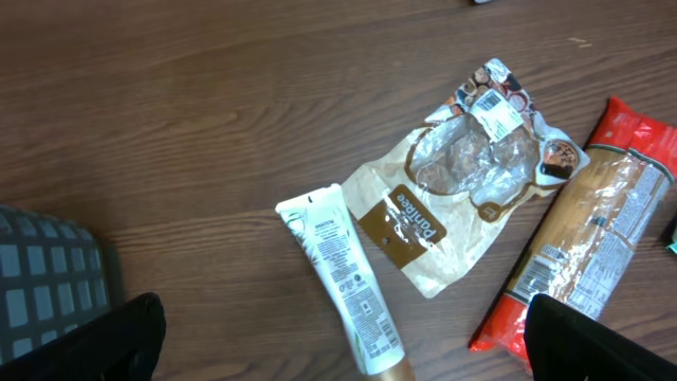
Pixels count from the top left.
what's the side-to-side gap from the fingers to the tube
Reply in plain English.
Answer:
Looks like 1.1 in to the left.
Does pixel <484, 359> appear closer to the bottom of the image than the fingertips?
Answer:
Yes.
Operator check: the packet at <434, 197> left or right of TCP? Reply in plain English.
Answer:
Confirmed: right.
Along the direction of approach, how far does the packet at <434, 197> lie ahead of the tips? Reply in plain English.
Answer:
About 9.5 in, forward only.
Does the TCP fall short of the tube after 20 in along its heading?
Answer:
No
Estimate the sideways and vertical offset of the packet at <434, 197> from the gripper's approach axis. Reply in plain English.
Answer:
Go 3.8 in to the right and 3.4 in down.
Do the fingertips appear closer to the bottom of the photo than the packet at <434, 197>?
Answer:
Yes.
